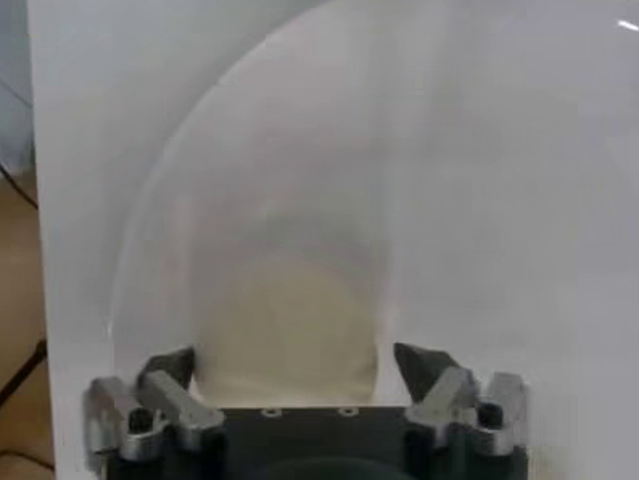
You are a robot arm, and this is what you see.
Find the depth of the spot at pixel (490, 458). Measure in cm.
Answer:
15.0 centimeters
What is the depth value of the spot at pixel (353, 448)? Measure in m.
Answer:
0.147 meters
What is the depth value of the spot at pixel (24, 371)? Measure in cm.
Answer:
89.3 centimeters
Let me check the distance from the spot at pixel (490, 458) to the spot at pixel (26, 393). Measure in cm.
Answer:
104.5 centimeters
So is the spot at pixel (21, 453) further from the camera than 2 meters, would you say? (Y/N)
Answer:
N
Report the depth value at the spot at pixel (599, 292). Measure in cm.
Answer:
24.7 centimeters
